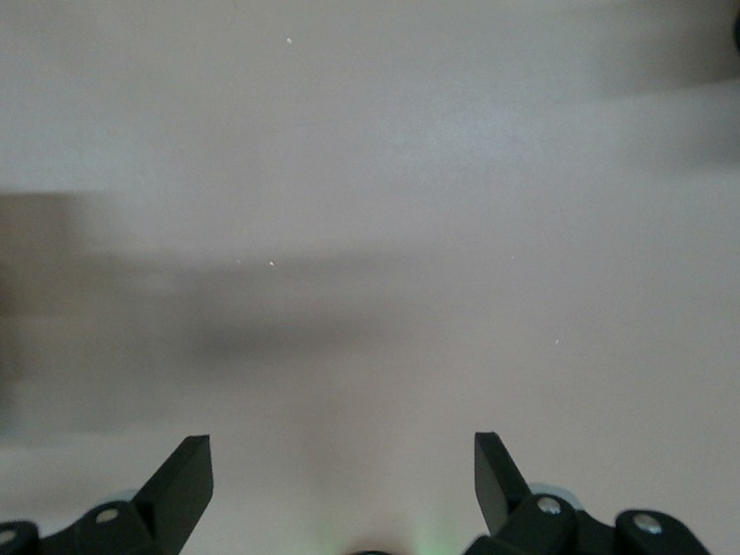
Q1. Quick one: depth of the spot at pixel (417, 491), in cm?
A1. ~64.5 centimetres

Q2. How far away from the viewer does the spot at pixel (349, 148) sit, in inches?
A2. ~21.9 inches

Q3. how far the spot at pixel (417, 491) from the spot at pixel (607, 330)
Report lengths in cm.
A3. ~34.7 centimetres

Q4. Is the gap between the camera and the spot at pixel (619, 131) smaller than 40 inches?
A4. yes

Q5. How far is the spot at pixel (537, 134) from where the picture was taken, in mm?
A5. ~537 millimetres

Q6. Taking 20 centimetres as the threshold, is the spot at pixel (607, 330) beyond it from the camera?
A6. yes

